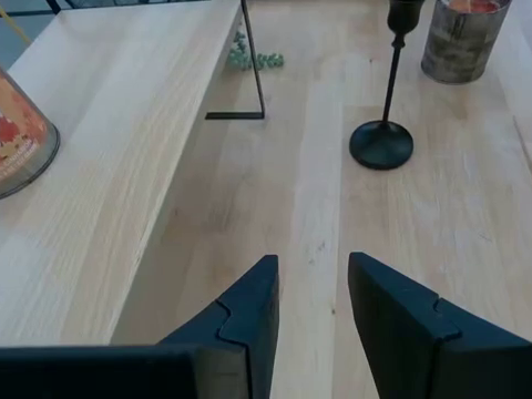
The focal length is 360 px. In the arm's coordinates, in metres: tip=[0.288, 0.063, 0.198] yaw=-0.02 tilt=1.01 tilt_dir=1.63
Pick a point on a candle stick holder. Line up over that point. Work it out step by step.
Candle stick holder: at (380, 140)
Spot straight below the gripper: (324, 394)
Gap right in the image ≈ 0.081 m
Gap up in the image ≈ 0.243 m
Image right, in the arm's axes = (cos(yaw), sin(yaw)) = (cos(-0.02), sin(-0.02)) = (1.000, -0.020)
Image up, in the arm's axes = (-sin(yaw), cos(yaw)) = (0.020, 1.000)
Move = gap right · image right + gap up · image up = 0.081 · (1.000, -0.020) + 0.243 · (0.020, 1.000) = (0.086, 0.241) m
Goal = tip + move = (0.288, 0.063) + (0.086, 0.241) = (0.374, 0.304) m
Length of the move = √(0.086² + 0.241²) = 0.256 m
Lined up to begin with (within 0.02 m)? 0.256 ≥ 0.02, so no
